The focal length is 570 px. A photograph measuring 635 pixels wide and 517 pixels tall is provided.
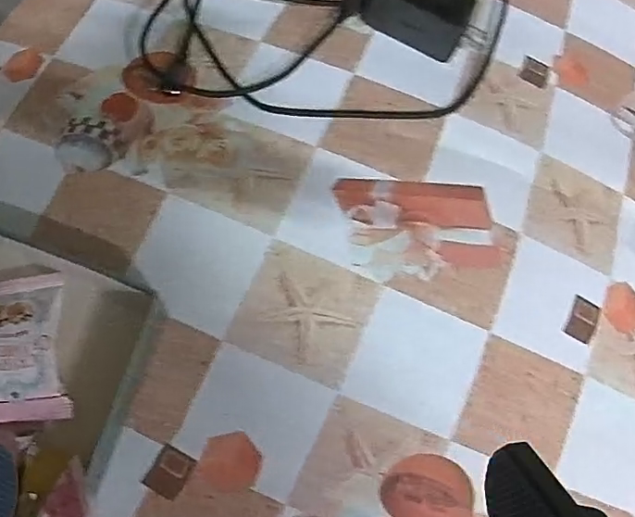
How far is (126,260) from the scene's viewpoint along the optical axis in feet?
0.960

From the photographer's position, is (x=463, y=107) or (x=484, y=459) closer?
(x=484, y=459)

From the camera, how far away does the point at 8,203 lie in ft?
0.980

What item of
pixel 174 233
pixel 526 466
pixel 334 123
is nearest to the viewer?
pixel 526 466

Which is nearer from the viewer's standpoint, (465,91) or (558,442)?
(558,442)

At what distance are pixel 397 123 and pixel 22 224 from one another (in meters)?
0.227

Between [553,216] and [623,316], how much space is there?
0.237ft

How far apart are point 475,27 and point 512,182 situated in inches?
4.76

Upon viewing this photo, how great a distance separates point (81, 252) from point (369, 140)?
0.572ft

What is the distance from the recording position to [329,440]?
27.0 cm

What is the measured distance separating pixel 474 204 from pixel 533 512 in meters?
0.247

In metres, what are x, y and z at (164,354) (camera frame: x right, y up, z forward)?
(-0.077, -0.048, 0.278)

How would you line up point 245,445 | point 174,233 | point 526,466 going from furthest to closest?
1. point 174,233
2. point 245,445
3. point 526,466

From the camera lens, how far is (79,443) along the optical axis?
0.257 meters

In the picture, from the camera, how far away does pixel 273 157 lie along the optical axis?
318 mm

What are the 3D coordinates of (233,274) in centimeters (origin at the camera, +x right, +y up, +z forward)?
(-4.3, -0.8, 29.5)

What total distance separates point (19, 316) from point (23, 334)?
1.1 centimetres

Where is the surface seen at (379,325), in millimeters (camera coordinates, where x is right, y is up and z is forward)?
(32, -34, 291)

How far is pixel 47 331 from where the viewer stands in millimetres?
259

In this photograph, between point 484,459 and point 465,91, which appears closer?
point 484,459

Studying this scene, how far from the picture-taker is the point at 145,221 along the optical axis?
0.986ft

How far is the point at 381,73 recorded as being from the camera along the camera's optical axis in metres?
0.344

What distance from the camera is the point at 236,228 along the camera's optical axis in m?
0.303
